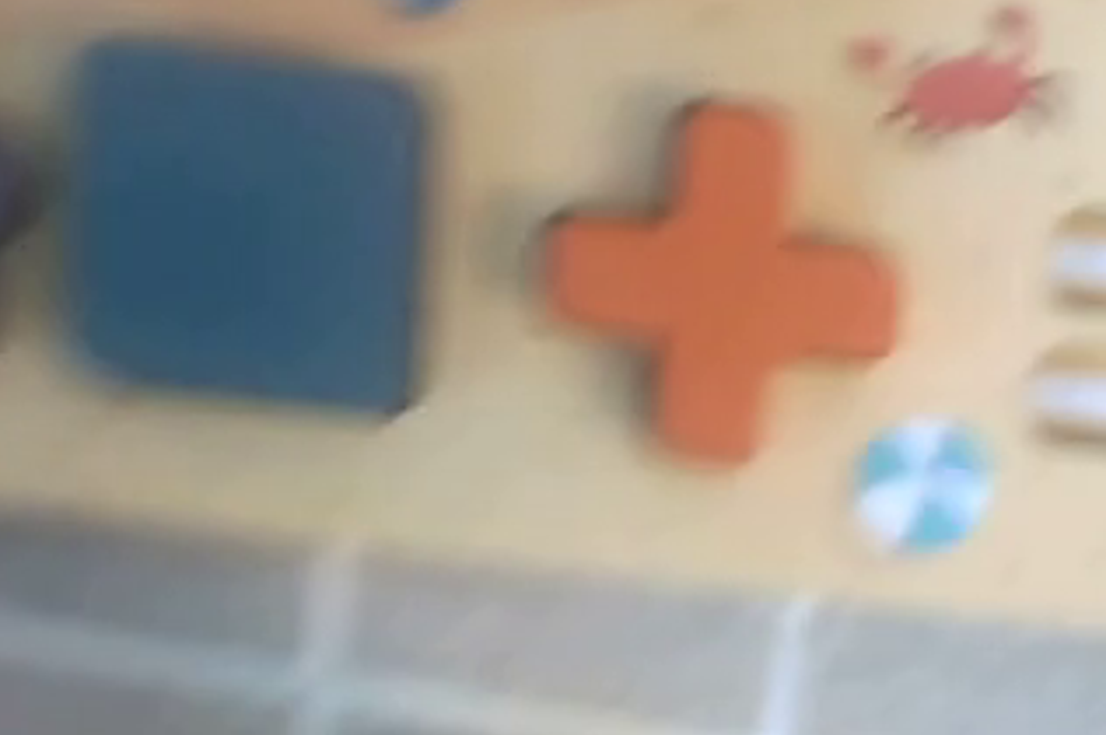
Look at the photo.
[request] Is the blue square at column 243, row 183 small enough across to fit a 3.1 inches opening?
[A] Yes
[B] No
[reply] A
